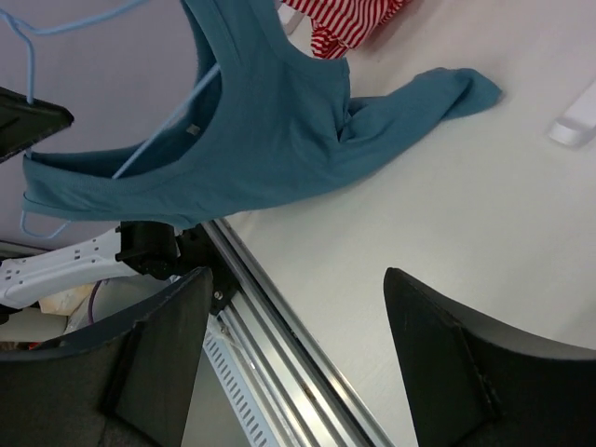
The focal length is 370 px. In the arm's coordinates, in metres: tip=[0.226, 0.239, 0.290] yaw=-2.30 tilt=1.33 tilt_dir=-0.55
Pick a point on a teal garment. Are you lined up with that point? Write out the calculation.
Teal garment: pixel (280, 135)
Going straight down, the gripper lands at: (469, 335)
Gap right in the image ≈ -0.125 m
Gap up in the image ≈ 0.209 m
Image right, in the arm's axes = (cos(yaw), sin(yaw)) = (cos(-2.30), sin(-2.30)) = (-0.666, -0.746)
Image up, in the arm's axes = (-sin(yaw), cos(yaw)) = (0.746, -0.666)
Move = gap right · image right + gap up · image up = -0.125 · (-0.666, -0.746) + 0.209 · (0.746, -0.666) = (0.239, -0.046) m
Goal = tip + move = (0.226, 0.239) + (0.239, -0.046) = (0.465, 0.193) m
Distance to move = √(0.239² + (-0.046)²) = 0.243 m
Lined up (within 0.02 m)? 0.243 ≥ 0.02, so no
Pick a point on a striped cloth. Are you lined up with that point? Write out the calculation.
Striped cloth: pixel (342, 22)
Going straight down, the gripper lands at: (469, 335)
Gap right in the image ≈ -0.065 m
Gap up in the image ≈ 0.394 m
Image right, in the arm's axes = (cos(yaw), sin(yaw)) = (cos(-2.30), sin(-2.30)) = (-0.666, -0.746)
Image up, in the arm's axes = (-sin(yaw), cos(yaw)) = (0.746, -0.666)
Move = gap right · image right + gap up · image up = -0.065 · (-0.666, -0.746) + 0.394 · (0.746, -0.666) = (0.337, -0.214) m
Goal = tip + move = (0.226, 0.239) + (0.337, -0.214) = (0.563, 0.025) m
Distance to move = √(0.337² + (-0.214)²) = 0.399 m
Lined up (within 0.02 m)? 0.399 ≥ 0.02, so no
